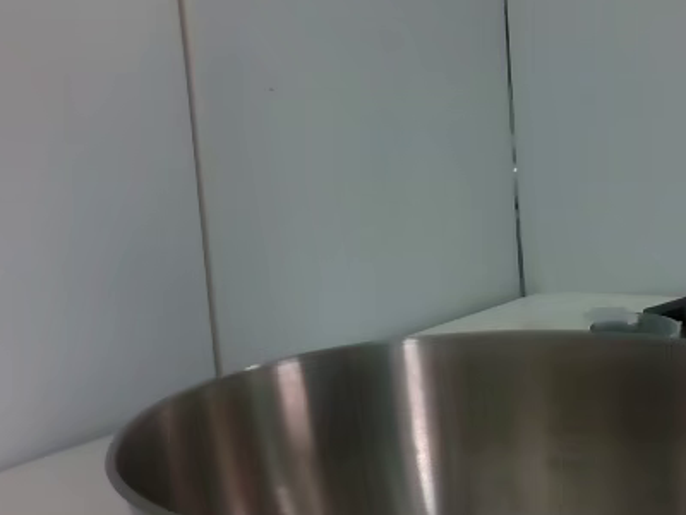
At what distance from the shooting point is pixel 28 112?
59.6cm

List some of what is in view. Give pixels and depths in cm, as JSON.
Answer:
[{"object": "bowl", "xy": [498, 471], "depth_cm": 40.9}]

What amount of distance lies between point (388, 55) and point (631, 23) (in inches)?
8.43

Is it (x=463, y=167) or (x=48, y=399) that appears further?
(x=463, y=167)

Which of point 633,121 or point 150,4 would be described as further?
point 633,121

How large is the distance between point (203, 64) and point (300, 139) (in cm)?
10.1

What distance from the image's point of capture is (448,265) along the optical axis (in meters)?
0.896

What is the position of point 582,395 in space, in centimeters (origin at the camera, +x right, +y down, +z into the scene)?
(9.3, 5.4, 40.5)

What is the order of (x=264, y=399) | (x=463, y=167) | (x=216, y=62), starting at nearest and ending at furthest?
(x=264, y=399) → (x=216, y=62) → (x=463, y=167)

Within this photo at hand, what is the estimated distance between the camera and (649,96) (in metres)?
0.876

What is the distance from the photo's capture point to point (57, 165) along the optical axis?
2.006ft

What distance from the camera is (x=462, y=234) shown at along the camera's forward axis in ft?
2.980

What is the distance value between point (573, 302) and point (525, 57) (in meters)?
0.226

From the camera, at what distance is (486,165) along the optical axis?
36.59 inches

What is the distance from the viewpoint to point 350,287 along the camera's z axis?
31.69 inches

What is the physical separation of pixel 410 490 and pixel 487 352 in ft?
0.206

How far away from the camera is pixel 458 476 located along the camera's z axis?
411mm

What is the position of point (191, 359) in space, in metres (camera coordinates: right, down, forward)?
(-0.101, 0.068, 0.692)
